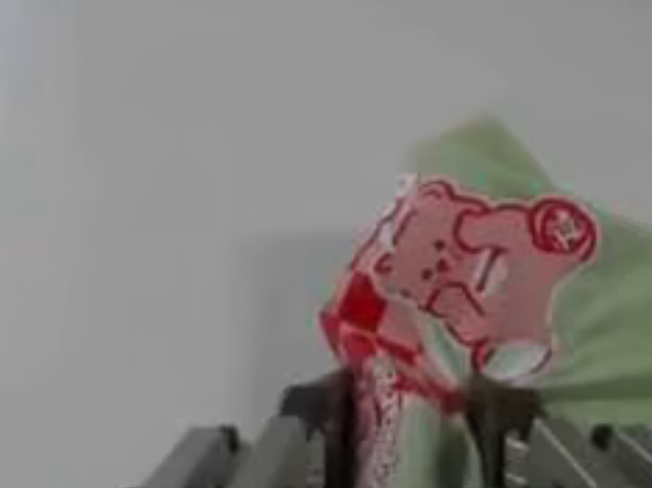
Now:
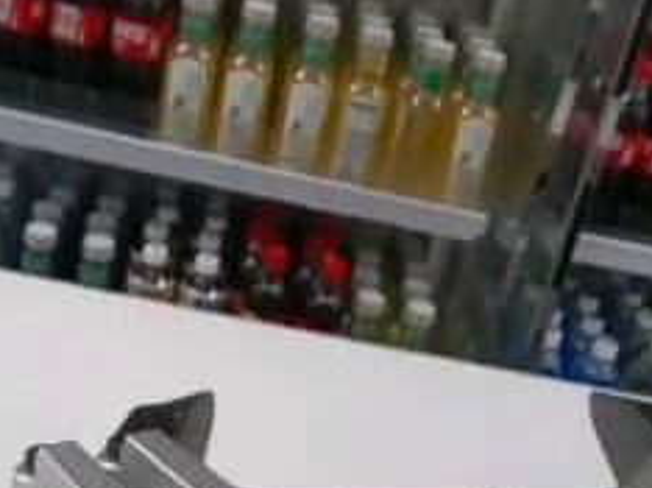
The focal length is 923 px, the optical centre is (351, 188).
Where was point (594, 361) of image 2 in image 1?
out of view
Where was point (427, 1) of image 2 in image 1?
out of view
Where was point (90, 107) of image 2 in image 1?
out of view
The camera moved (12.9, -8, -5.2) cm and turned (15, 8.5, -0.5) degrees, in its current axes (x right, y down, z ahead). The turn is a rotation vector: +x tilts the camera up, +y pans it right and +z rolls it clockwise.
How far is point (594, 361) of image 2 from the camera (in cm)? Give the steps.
In image 1: out of view, so can't triangulate
Estimated depth ≈ 125.3 cm
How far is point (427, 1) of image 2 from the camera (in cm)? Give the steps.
In image 1: out of view, so can't triangulate
Estimated depth ≈ 141.2 cm
